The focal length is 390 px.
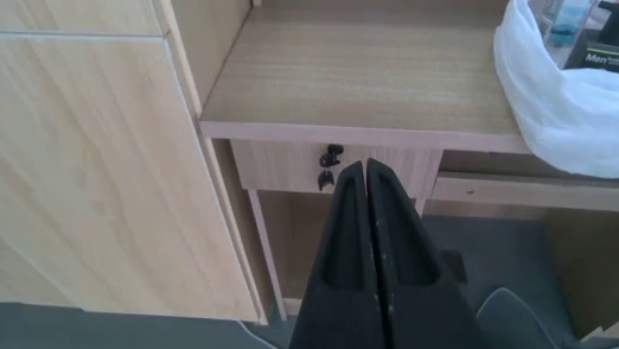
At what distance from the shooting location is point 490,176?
0.558 metres

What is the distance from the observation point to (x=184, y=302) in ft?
2.867

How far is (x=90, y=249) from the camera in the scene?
749 mm

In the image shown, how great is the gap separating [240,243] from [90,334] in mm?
551

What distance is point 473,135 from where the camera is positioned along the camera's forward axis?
0.482 m

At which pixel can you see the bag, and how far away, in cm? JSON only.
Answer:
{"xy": [593, 83], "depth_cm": 38.9}

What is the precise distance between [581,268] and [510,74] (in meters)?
0.742

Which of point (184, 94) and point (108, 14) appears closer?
point (108, 14)

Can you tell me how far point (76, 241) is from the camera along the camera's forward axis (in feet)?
2.405

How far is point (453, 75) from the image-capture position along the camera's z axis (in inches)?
22.09

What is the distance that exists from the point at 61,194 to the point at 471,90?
63.5 cm

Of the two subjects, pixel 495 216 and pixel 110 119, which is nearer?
pixel 110 119

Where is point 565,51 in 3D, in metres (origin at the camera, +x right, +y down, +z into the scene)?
(0.334, -0.159, 0.509)

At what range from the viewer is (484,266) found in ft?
3.537

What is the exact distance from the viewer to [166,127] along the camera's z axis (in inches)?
20.52

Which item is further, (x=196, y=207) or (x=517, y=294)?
(x=517, y=294)

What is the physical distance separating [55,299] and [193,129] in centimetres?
68.0

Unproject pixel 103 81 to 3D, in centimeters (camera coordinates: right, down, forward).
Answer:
(-23.9, -10.8, 48.1)
